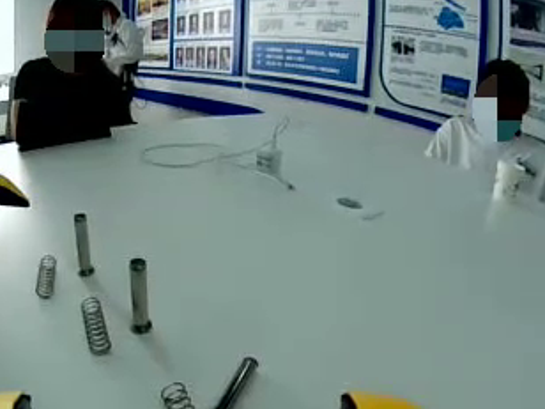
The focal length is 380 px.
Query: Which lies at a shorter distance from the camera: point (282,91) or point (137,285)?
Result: point (137,285)
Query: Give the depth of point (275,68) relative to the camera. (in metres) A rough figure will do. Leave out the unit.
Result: 2.8
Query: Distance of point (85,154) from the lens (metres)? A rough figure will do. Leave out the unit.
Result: 0.7
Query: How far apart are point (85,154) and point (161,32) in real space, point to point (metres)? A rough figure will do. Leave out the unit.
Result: 3.7
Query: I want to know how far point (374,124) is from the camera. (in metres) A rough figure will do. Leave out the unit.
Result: 2.4
